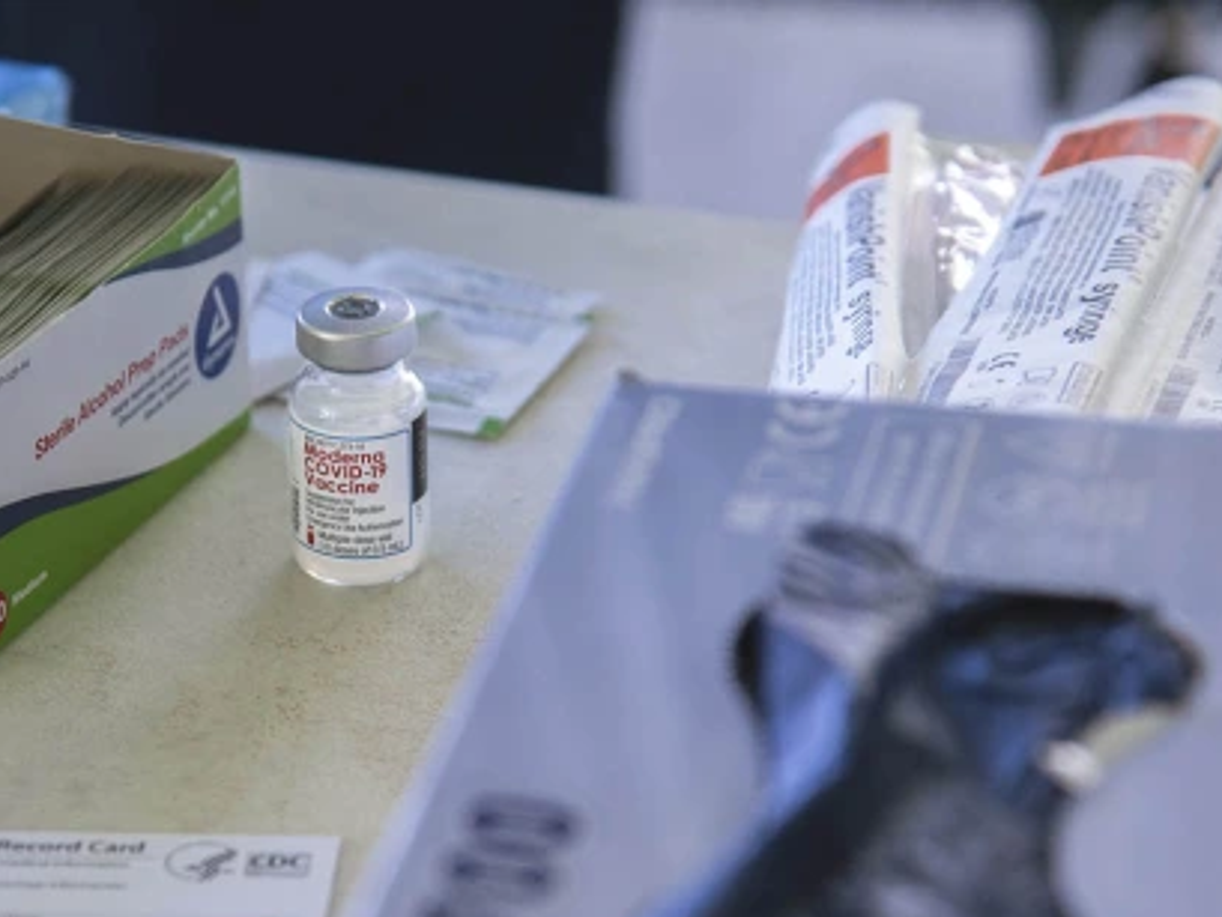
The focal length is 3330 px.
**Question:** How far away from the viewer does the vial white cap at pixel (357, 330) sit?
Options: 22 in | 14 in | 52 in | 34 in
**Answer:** 22 in

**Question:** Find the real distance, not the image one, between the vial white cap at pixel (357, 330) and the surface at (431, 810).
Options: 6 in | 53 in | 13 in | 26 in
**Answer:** 6 in

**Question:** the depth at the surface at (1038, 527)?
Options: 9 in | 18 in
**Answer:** 18 in

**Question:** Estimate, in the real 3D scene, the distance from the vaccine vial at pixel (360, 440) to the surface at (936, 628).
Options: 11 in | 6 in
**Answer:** 6 in

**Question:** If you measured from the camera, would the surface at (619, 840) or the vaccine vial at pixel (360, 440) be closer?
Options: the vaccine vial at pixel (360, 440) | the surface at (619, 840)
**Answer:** the surface at (619, 840)

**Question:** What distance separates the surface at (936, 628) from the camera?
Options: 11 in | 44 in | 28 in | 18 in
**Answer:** 18 in

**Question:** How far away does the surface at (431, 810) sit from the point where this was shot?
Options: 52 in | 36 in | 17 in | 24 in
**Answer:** 17 in

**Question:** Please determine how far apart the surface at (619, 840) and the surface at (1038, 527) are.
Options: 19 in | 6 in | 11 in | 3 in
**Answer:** 3 in

